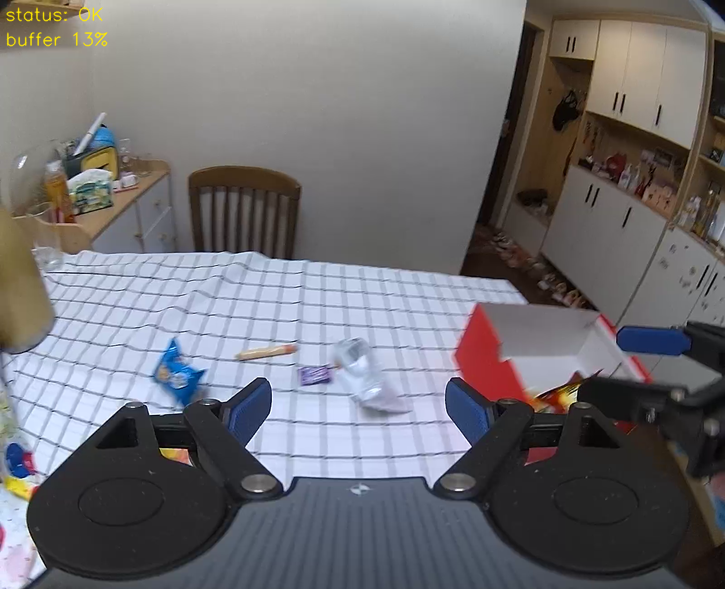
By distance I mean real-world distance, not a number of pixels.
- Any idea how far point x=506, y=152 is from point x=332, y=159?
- Approximately 2391 millimeters.
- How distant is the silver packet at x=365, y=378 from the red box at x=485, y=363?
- Approximately 165 millimeters.
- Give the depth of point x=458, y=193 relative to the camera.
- Approximately 1357 millimeters.
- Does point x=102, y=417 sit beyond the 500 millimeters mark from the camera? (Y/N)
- N.
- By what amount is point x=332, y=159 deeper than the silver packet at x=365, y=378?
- Approximately 747 millimeters.
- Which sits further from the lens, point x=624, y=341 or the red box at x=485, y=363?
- The red box at x=485, y=363.
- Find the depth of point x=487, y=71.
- Approximately 1038 millimeters.
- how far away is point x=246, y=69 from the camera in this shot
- Approximately 939 millimeters.
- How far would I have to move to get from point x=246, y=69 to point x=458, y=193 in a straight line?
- Approximately 987 millimeters.
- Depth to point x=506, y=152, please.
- Approximately 2818 millimeters.
